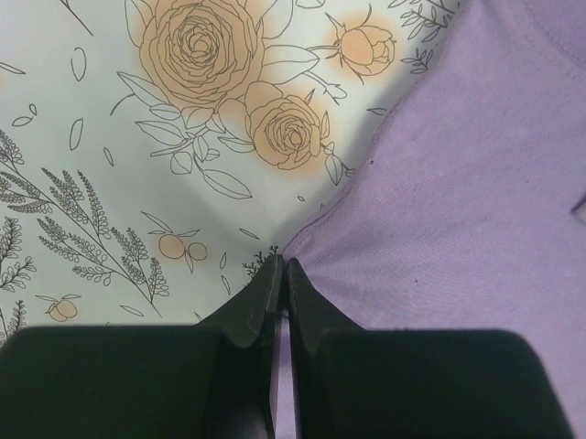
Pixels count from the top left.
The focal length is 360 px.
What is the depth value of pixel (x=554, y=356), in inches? It's roughly 7 in from the lens.
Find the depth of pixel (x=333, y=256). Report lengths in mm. Close to 150 mm.
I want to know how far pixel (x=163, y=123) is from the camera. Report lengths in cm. Roughly 13 cm from the viewpoint.
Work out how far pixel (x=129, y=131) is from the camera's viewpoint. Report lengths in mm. 132 mm or so.
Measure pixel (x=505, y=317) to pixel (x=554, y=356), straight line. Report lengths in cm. It comes to 4 cm.
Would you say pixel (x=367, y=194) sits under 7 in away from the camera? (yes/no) yes
